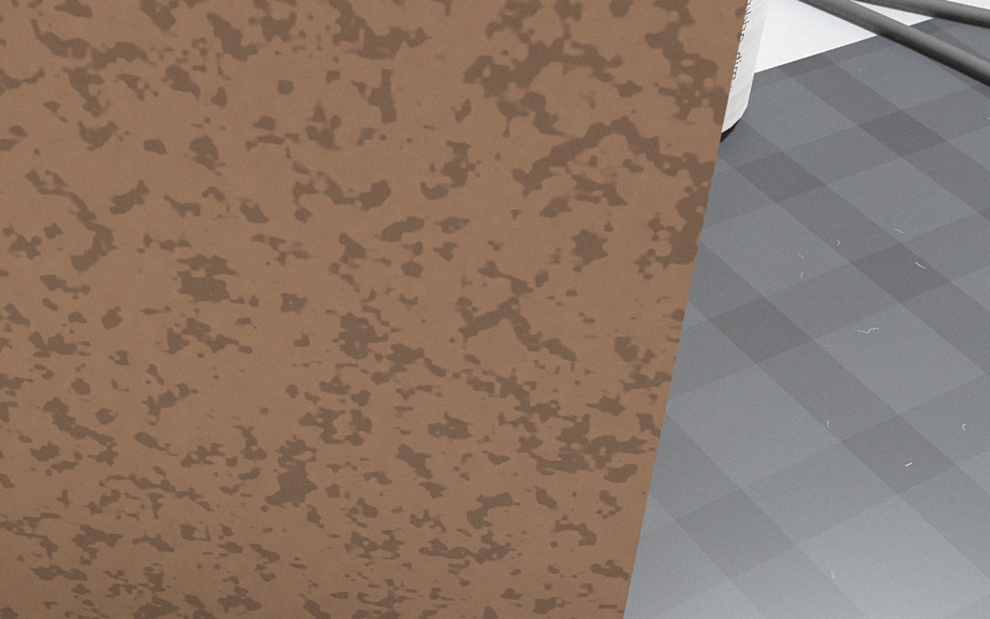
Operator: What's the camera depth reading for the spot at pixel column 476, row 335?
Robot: Approx. 19.4 cm.
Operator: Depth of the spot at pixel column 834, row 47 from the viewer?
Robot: Approx. 55.5 cm.
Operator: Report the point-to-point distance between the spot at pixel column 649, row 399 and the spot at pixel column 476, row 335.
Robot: Approx. 2.5 cm.
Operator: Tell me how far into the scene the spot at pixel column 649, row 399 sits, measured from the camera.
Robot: Approx. 20.0 cm.
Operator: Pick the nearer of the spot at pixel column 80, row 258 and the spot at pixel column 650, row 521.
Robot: The spot at pixel column 80, row 258.
